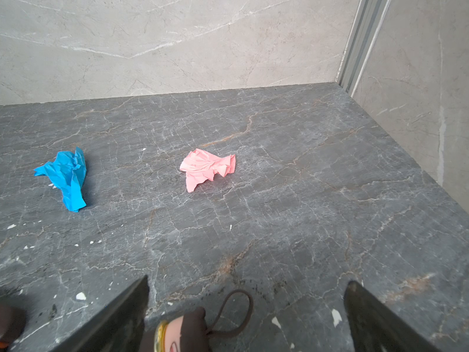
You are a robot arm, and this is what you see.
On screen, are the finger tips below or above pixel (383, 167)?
below
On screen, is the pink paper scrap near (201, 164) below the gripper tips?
no
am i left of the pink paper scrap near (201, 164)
no
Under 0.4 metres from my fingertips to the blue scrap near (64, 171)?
yes
